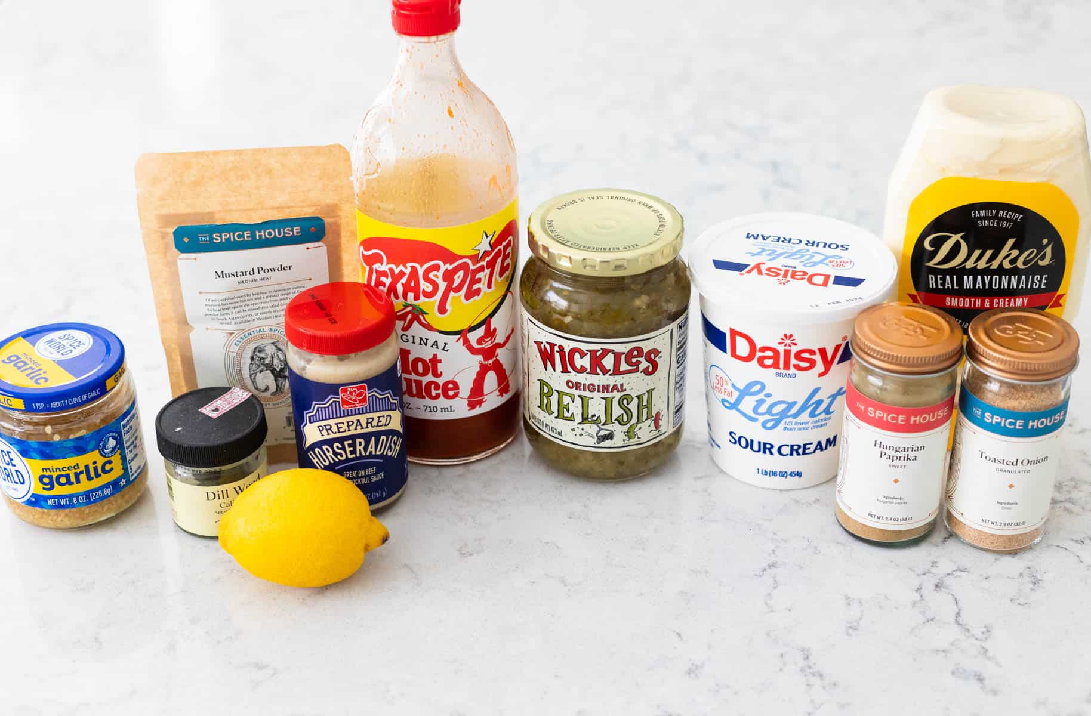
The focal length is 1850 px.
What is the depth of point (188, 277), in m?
0.977
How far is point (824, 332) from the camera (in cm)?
94.7
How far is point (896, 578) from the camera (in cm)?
94.4
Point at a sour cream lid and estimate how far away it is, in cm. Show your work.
Pixel: (792, 268)
Endpoints: (690, 261), (897, 272)
Size in pixels = sqrt((897 - 690)^2 + (272 - 261)^2) = 207 px
True size: about 10.9 cm
Depth = focal length * true size / size in pixels = 1850 * 10.9 / 207 = 97.4 cm
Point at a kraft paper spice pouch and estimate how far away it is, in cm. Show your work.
Pixel: (241, 261)
Endpoints: (254, 150), (270, 460)
Size in pixels = sqrt((270 - 254)^2 + (460 - 150)^2) = 310 px
True size: about 16.5 cm
Depth = focal length * true size / size in pixels = 1850 * 16.5 / 310 = 98.5 cm
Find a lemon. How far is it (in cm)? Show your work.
Pixel: (300, 527)
Endpoints: (219, 530), (385, 527)
Size in pixels = sqrt((385 - 219)^2 + (530 - 527)^2) = 166 px
True size: about 8.2 cm
Depth = focal length * true size / size in pixels = 1850 * 8.2 / 166 = 91.4 cm
